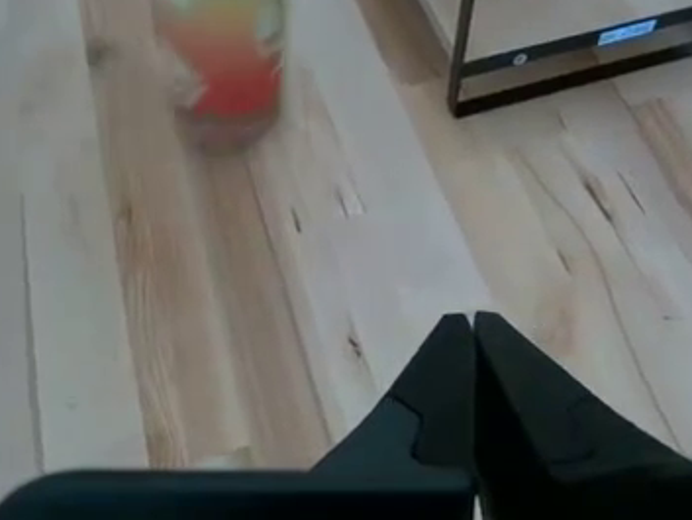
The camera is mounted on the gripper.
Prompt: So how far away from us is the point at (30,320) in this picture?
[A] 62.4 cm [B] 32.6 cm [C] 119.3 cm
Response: B

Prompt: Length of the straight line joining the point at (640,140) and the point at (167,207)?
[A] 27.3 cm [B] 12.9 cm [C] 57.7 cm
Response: A

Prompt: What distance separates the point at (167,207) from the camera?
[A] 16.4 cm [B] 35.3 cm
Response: B

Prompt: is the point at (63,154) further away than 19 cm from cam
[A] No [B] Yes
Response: B

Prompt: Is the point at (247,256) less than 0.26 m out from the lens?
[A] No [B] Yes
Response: A

